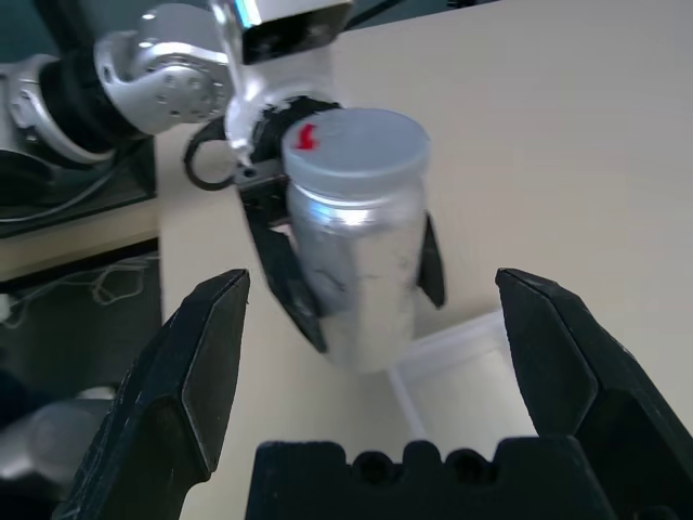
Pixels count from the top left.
Prompt: Check whether the distance from the camera to pixel <498, 238> exceeds 200 mm. True or false?
Response: true

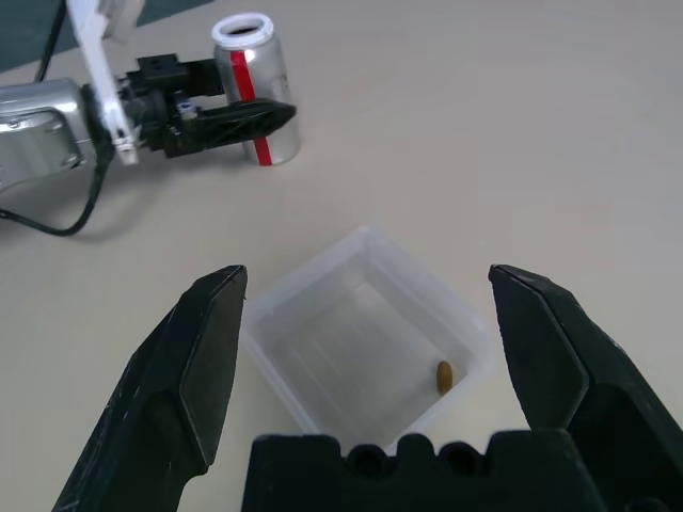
Prompt: Check whether the distance from the camera to pixel <17, 228> exceeds 200 mm. True or false?
Response: true

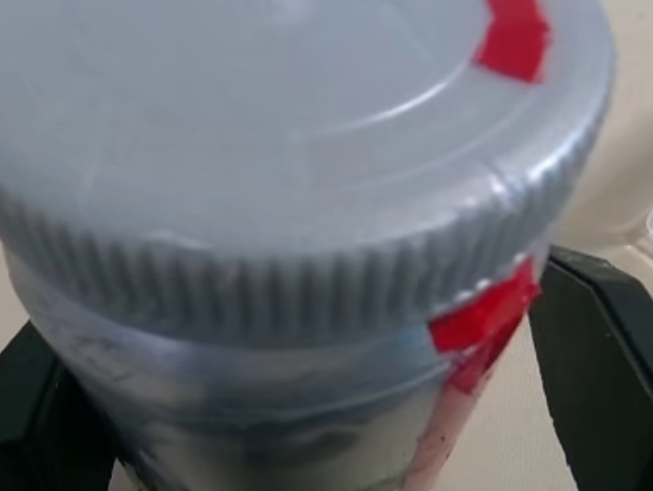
Prompt: Check whether the distance from the camera to pixel <0, 451> exceeds 40 mm. True or false?
Response: true

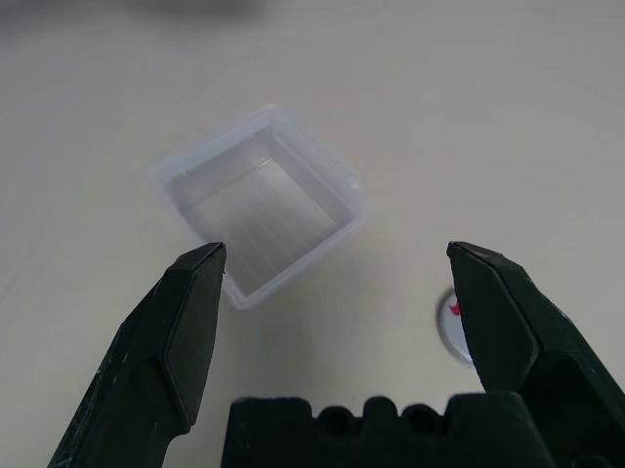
Prompt: Check whether the distance from the camera to pixel <359, 162> exceeds 100 mm. True or false?
Response: true

